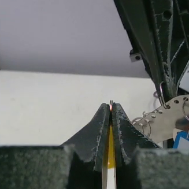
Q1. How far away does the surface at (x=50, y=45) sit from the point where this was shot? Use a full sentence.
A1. Looking through the camera, the surface at (x=50, y=45) is about 88.0 centimeters away.

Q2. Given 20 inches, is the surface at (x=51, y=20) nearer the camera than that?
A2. No

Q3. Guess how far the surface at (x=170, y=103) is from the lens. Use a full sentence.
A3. The camera sees the surface at (x=170, y=103) at a depth of 18.8 centimeters.

